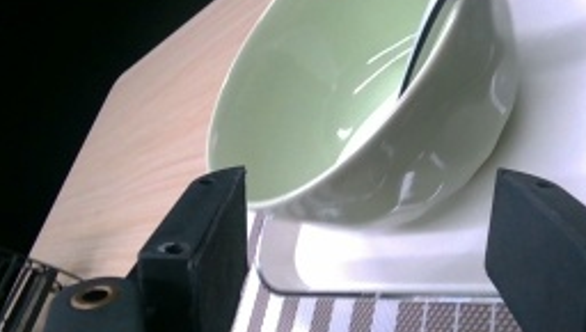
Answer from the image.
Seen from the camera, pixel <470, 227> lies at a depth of 7 in.
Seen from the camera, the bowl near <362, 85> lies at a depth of 9 in.
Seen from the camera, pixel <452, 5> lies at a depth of 5 in.
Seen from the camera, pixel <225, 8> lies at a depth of 21 in.
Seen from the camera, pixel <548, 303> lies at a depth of 3 in.
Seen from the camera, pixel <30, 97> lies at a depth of 49 in.
